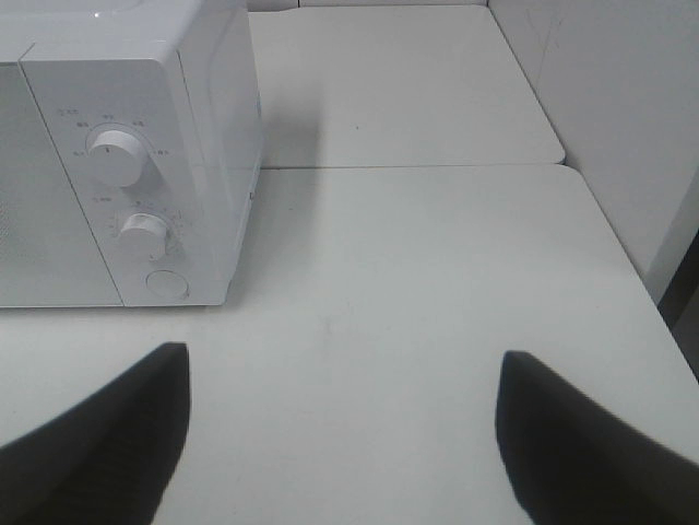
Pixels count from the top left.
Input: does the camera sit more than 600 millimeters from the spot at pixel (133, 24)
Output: Nope.
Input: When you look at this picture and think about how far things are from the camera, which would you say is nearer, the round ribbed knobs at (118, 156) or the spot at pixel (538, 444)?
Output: The spot at pixel (538, 444).
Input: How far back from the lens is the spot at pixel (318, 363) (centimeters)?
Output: Approximately 46 centimeters.
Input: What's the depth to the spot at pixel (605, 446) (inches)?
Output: Approximately 3 inches.
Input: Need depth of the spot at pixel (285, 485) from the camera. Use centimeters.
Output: Approximately 39 centimeters.
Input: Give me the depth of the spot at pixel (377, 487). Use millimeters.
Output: Approximately 387 millimeters.
